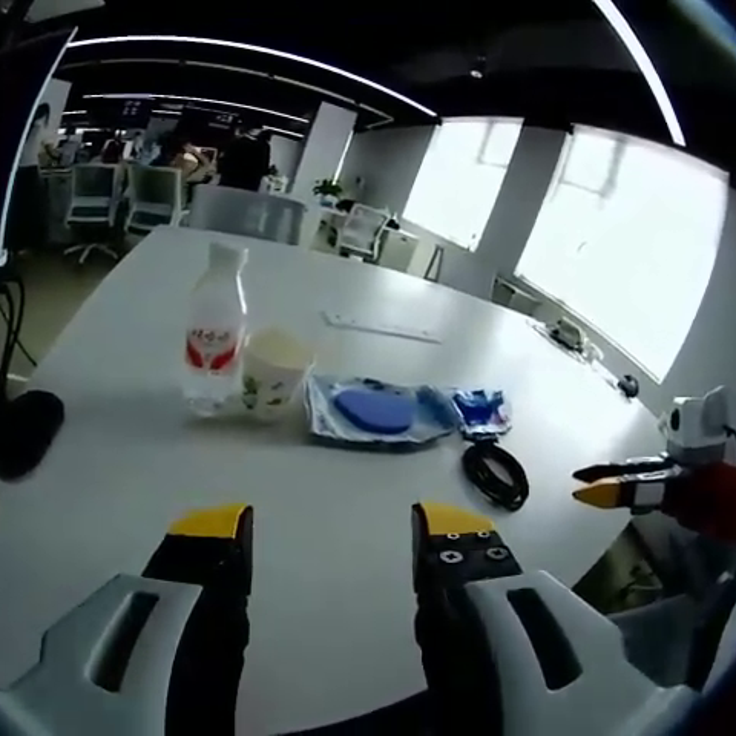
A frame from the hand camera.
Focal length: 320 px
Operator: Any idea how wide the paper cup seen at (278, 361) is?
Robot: Around 2.3in, I'd say.
